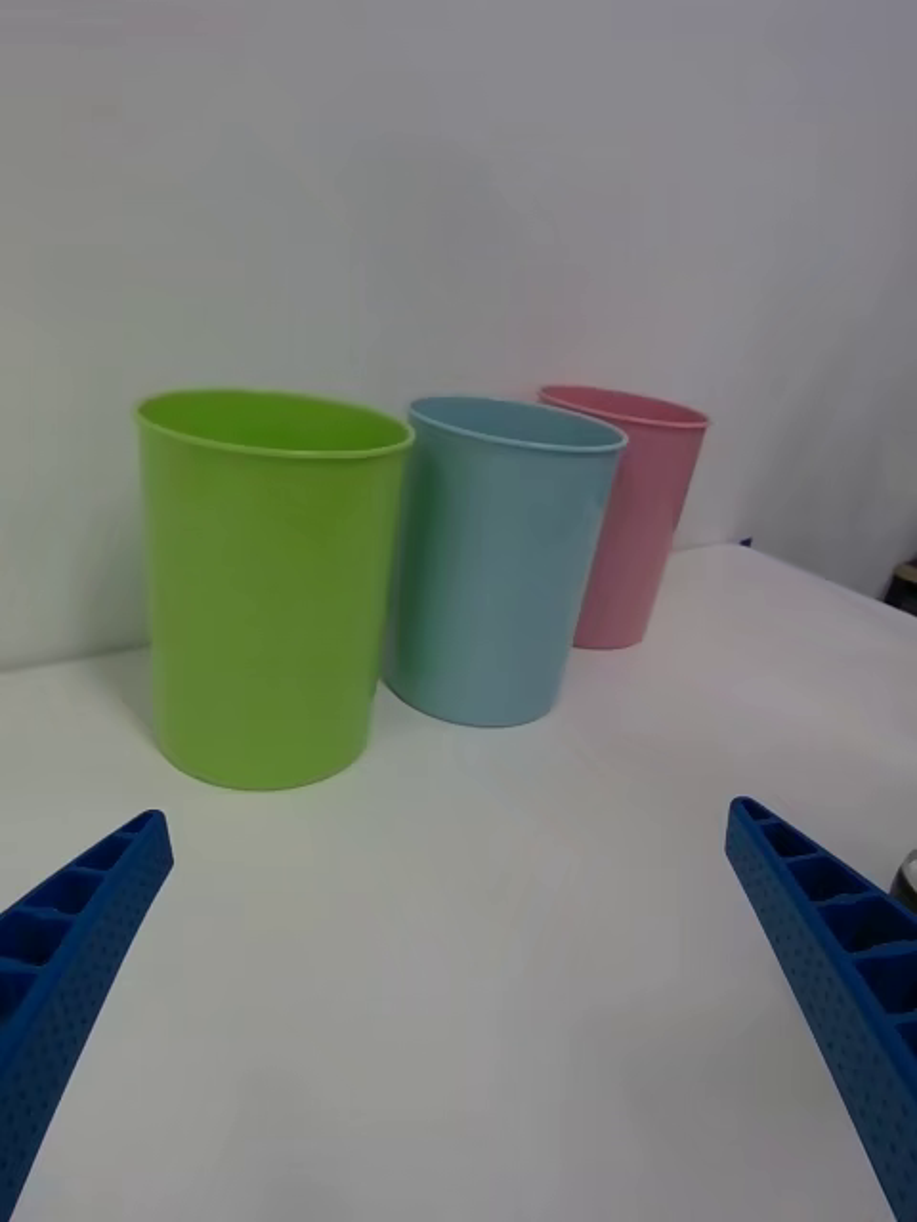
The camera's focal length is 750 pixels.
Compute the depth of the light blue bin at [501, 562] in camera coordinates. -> 49.7 cm
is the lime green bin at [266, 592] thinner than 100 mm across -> no
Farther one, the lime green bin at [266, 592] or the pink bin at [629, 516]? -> the pink bin
